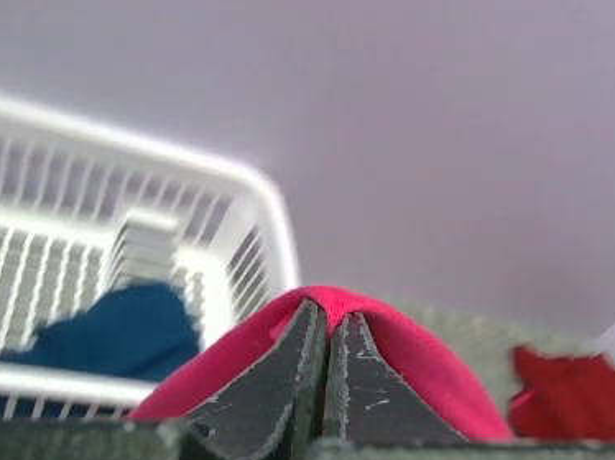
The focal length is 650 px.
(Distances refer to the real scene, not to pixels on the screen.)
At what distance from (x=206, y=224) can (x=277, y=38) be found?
0.816ft

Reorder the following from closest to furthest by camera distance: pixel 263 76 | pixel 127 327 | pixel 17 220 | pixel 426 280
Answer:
1. pixel 127 327
2. pixel 263 76
3. pixel 17 220
4. pixel 426 280

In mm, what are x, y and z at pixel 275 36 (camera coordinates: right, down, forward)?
(-31, -190, 640)

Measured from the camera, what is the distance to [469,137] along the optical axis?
74.9 centimetres

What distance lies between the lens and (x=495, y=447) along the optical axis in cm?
3.2

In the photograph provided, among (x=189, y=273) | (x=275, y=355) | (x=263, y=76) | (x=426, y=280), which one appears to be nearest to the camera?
(x=275, y=355)

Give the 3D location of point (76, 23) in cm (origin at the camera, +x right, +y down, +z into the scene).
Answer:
(-21.3, -19.1, 61.4)

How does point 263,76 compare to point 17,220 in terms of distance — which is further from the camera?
point 17,220

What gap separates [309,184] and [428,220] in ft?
0.567

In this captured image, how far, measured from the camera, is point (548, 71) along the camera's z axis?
0.695m

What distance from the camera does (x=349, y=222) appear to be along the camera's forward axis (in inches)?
32.44

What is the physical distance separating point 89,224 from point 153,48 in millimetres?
231

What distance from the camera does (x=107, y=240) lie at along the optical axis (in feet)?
2.492

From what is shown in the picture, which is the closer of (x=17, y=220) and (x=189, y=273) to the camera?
(x=17, y=220)

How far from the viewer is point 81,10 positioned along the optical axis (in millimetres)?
606

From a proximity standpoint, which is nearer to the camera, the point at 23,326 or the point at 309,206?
the point at 23,326

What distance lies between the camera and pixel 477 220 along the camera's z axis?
2.781 feet

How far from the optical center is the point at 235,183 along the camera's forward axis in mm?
740

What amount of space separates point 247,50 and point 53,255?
30.9 centimetres

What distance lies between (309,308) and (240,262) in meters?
0.633

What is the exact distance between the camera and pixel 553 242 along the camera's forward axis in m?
0.894

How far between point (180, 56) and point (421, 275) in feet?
1.496

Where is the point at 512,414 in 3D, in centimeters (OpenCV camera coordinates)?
(27.6, 25.0, 84.4)
